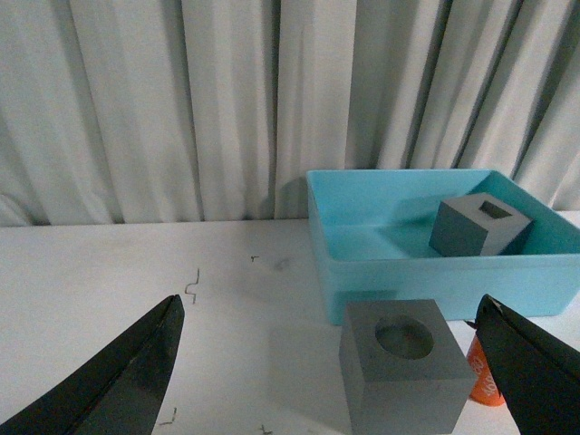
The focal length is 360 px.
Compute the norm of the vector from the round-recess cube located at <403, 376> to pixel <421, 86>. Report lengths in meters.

0.439 meters

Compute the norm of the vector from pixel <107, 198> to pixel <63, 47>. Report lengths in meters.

0.233 meters

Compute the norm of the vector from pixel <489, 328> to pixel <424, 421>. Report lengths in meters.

0.262 meters

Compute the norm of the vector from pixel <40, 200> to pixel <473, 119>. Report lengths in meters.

0.718 meters

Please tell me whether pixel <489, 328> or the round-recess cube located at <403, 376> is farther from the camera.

the round-recess cube located at <403, 376>

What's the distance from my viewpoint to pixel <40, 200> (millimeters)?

585 millimeters

